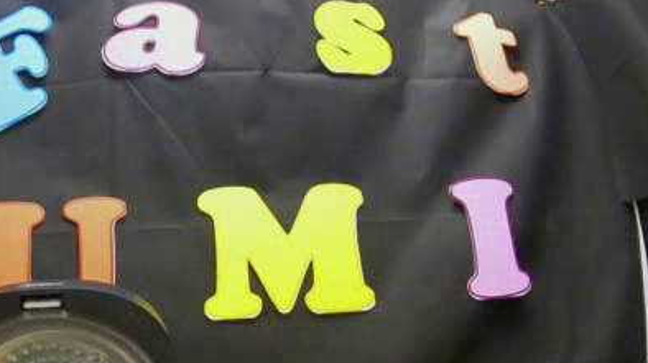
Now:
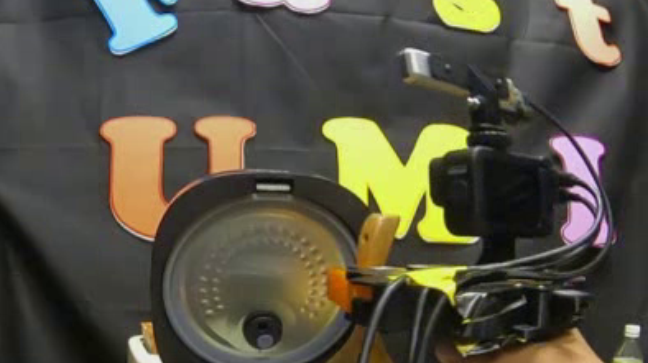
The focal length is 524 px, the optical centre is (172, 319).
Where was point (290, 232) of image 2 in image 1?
[75, 350]
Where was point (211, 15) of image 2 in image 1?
[82, 86]
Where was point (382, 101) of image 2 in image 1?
[262, 164]
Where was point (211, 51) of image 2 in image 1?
[82, 125]
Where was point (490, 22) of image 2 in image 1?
[381, 62]
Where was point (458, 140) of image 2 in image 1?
[347, 198]
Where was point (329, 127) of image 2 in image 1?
[205, 199]
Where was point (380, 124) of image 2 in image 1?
[260, 190]
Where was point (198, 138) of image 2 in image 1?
[67, 222]
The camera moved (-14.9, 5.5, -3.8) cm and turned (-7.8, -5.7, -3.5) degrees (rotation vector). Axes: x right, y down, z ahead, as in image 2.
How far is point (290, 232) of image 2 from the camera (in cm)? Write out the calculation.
Same point in image 1: (75, 350)
Lens distortion: too large to triangulate
Estimated depth ≈ 47.0 cm
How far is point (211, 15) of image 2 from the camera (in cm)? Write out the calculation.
Same point in image 1: (82, 86)
Lens distortion: too large to triangulate
Estimated depth ≈ 98.2 cm
